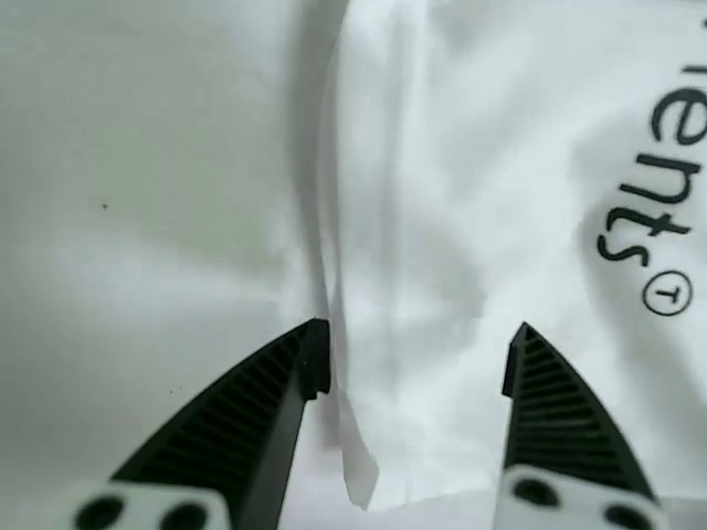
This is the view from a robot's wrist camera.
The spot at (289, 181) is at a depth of 12.6 centimetres.
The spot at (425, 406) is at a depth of 15.6 centimetres.
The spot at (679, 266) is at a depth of 12.7 centimetres.
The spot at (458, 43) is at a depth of 10.7 centimetres.
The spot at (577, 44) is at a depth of 11.0 centimetres.
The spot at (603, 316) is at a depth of 13.6 centimetres.
